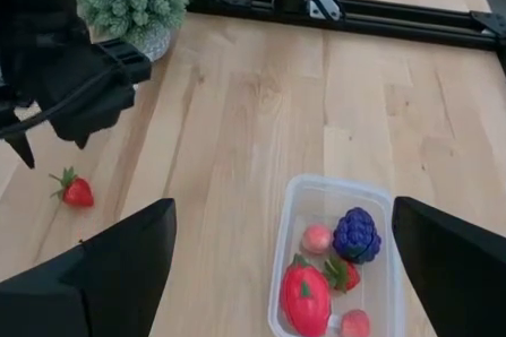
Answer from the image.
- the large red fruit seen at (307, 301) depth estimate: 333 millimetres
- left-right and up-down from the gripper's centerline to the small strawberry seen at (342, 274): 82 millimetres right, 187 millimetres down
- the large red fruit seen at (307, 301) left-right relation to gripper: Right
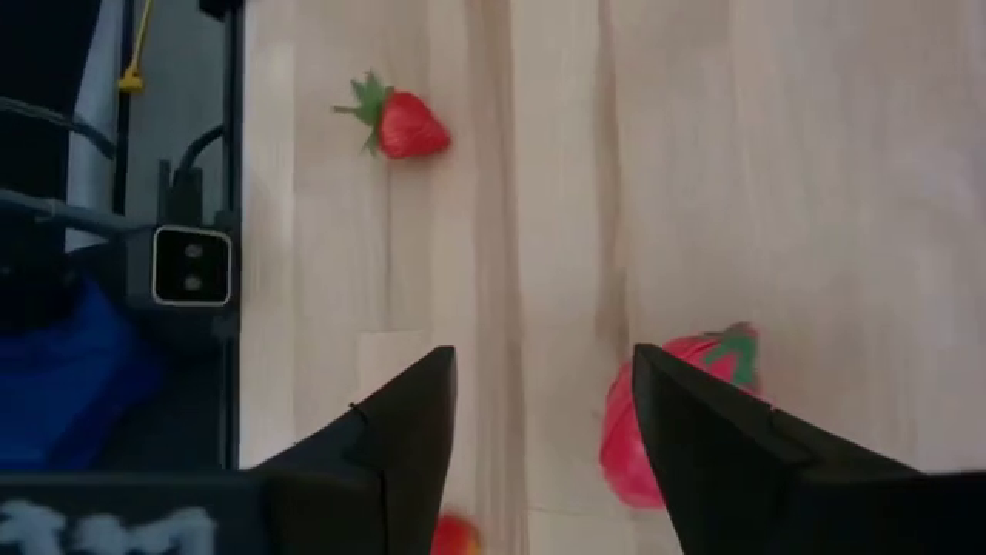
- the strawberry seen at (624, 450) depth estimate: 166 millimetres
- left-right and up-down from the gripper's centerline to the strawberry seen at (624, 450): 32 millimetres right, 55 millimetres down
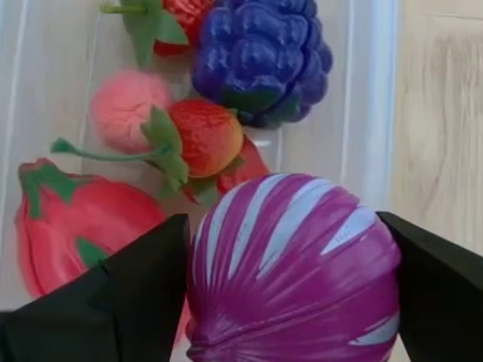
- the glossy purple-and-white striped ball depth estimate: 79 millimetres
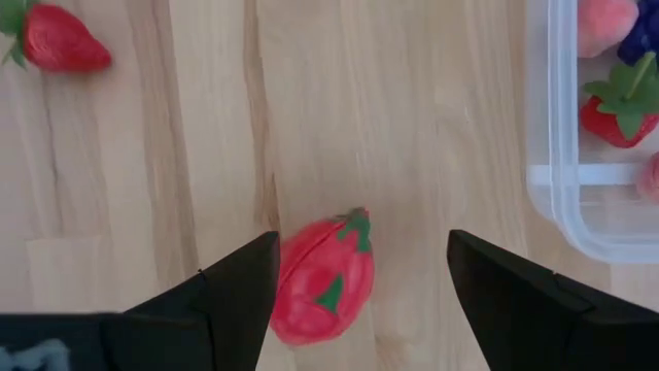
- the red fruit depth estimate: 143 millimetres
